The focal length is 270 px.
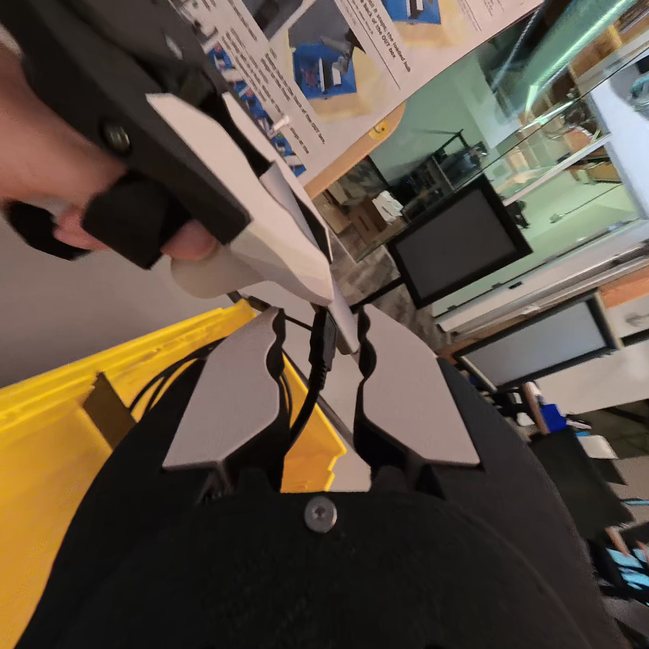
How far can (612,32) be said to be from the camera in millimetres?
2826

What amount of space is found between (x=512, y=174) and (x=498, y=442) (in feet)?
17.728

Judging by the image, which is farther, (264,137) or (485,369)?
(485,369)

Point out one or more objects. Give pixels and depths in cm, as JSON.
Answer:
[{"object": "yellow bin", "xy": [88, 439], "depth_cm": 23.4}, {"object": "black USB plug", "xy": [325, 337], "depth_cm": 13.2}, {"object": "instruction board", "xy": [351, 52], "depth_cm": 30.8}]

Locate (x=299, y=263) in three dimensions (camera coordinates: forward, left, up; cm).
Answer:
(10.9, 1.0, 2.4)

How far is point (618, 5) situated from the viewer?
7.862 ft

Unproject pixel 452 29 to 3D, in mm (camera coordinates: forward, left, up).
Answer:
(312, -147, 338)

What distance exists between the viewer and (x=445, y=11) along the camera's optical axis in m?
0.309

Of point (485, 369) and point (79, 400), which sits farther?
point (485, 369)

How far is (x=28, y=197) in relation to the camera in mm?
99

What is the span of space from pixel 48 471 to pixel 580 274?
5030 millimetres

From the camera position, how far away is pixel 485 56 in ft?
16.169

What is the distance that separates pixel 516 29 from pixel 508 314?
448.7cm

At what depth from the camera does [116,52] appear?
2.81 inches

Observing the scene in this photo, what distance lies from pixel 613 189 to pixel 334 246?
12.435ft

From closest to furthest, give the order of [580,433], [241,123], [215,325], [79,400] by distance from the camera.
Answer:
1. [241,123]
2. [79,400]
3. [215,325]
4. [580,433]

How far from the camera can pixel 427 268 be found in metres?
0.816

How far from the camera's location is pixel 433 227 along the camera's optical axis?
798mm
